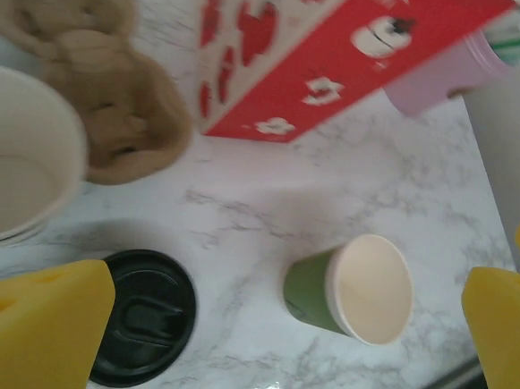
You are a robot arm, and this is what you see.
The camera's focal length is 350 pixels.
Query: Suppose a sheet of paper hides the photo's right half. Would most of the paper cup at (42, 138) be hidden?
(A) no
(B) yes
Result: A
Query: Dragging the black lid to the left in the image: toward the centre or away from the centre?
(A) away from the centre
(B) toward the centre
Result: A
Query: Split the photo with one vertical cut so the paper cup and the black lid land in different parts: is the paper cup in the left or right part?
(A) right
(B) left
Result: B
